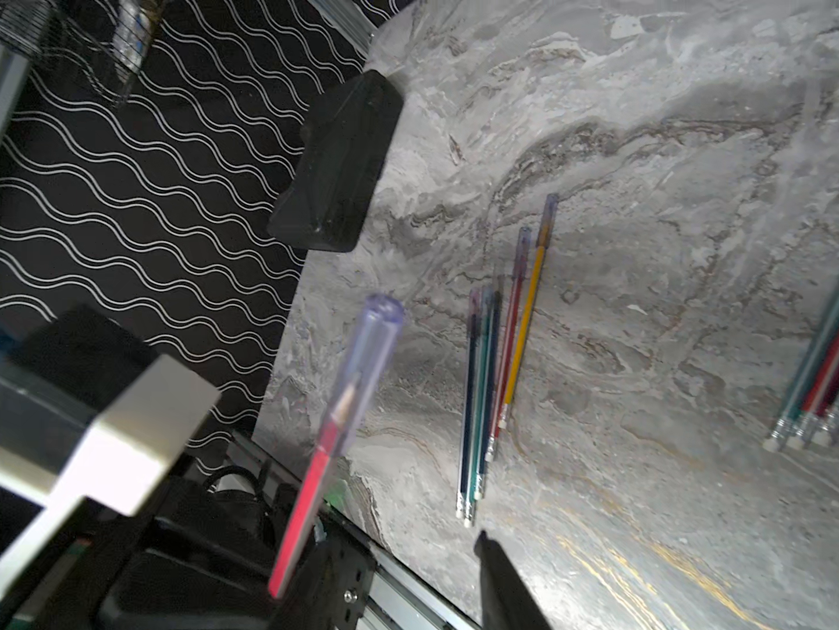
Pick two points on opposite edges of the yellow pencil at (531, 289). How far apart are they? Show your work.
True span: about 19.5 cm
Opposite edges: (503, 428), (552, 194)
Span in pixels = sqrt((552 - 503)^2 + (428 - 194)^2) = 239 px
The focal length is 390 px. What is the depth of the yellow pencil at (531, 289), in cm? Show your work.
Distance = focal length * true span / span in pixels = 390 * 19.5 / 239 = 31.8 cm
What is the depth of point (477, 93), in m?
0.463
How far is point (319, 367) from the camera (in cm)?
54.2
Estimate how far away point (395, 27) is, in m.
0.661
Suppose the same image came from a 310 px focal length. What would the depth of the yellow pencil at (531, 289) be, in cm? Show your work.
Distance = focal length * true span / span in pixels = 310 * 19.5 / 239 = 25.3 cm
